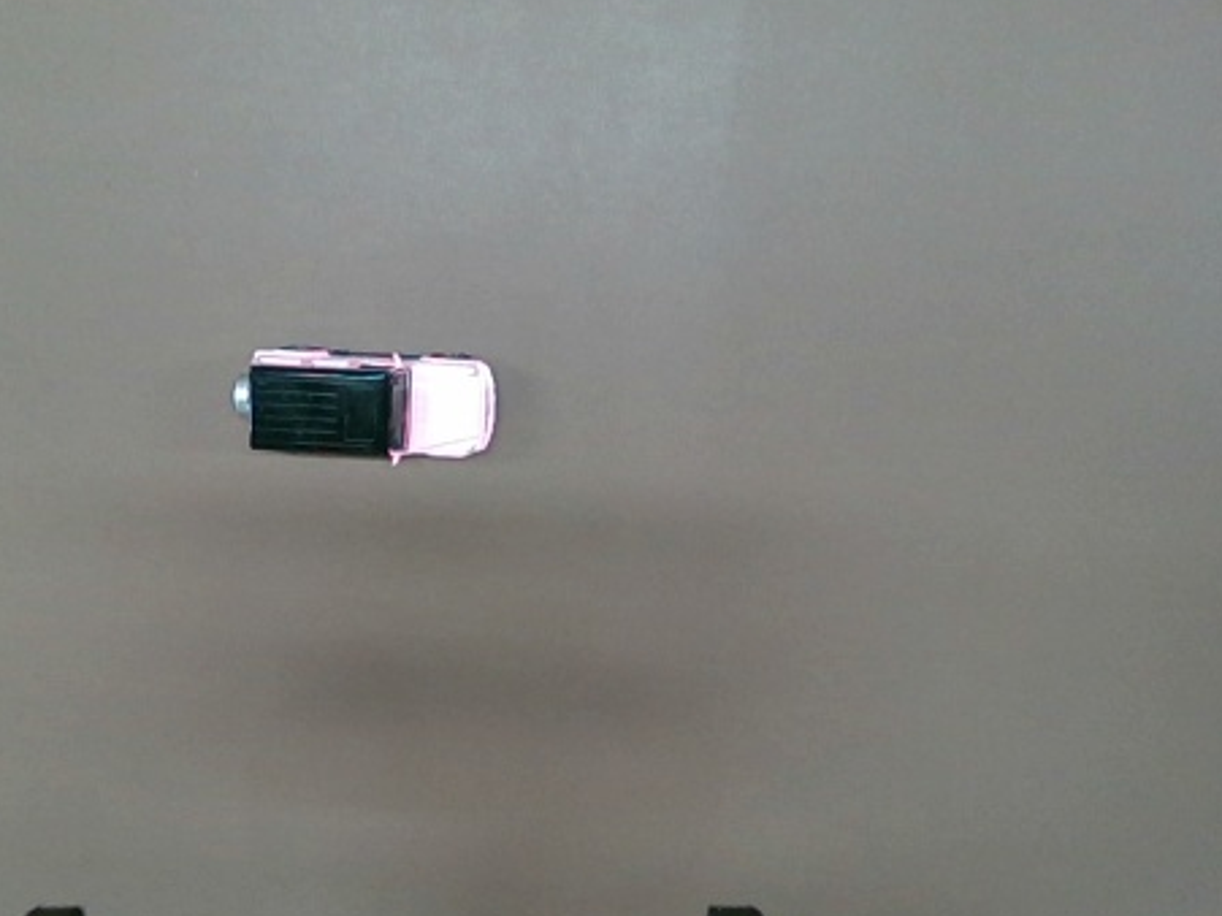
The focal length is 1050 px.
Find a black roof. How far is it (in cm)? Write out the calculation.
Pixel: (304, 410)
Edges: (254, 408), (392, 414)
Size in the image = √((392 − 254)² + (414 − 408)²) = 138 px
True size ≈ 6.8 cm
Depth = focal length × true size / size in the image = 1050 × 6.8 / 138 = 51.7 cm
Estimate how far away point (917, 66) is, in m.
0.514
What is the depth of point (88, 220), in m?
0.549
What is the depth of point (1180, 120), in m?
0.516
